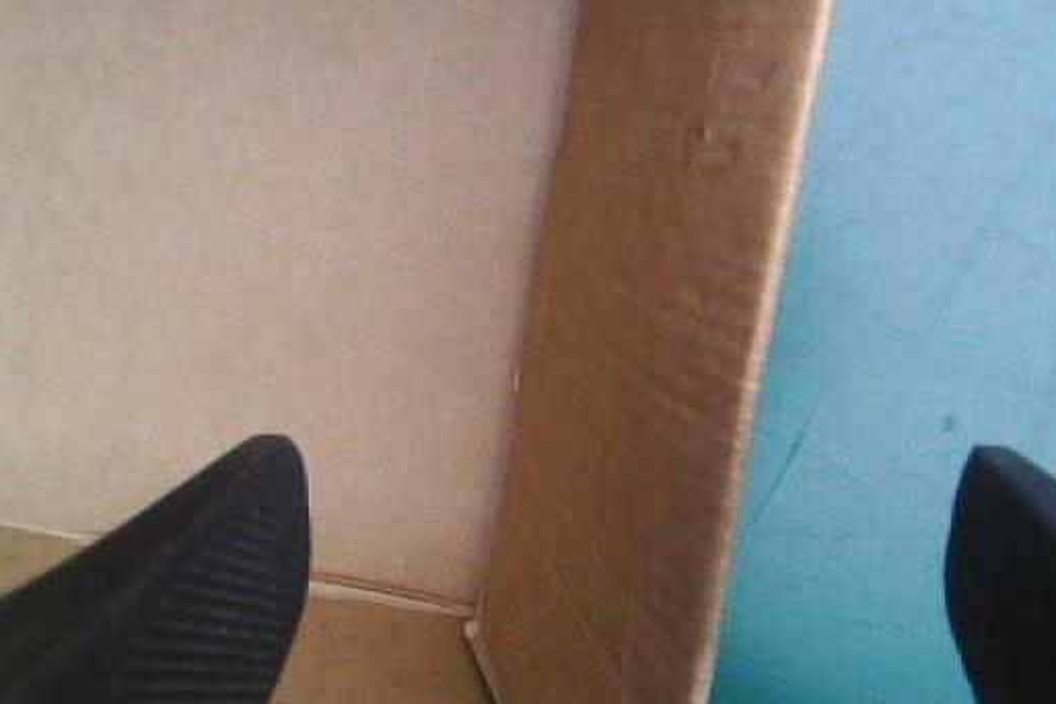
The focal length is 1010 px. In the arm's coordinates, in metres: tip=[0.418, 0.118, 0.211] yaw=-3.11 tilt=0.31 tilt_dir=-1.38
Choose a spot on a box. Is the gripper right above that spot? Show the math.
Box: at (396, 169)
Spot straight below the gripper: (649, 351)
Gap right in the picture ~ -0.062 m
Gap up in the picture ~ 0.042 m
Picture right, in the arm's axes = (cos(yaw), sin(yaw)) = (cos(-3.11), sin(-3.11)) = (-1.000, -0.032)
Picture up, in the arm's axes = (-sin(yaw), cos(yaw)) = (0.032, -1.000)
Move = gap right * picture right + gap up * picture up = -0.062 * (-1.000, -0.032) + 0.042 * (0.032, -1.000) = (0.063, -0.040) m
New position = tip + move = (0.418, 0.118) + (0.063, -0.040) = (0.481, 0.078) m
Distance to move = sqrt(0.063**2 + (-0.040)**2) = 0.075 m
Lined up (within 0.02 m)? 0.075 >= 0.02, so no
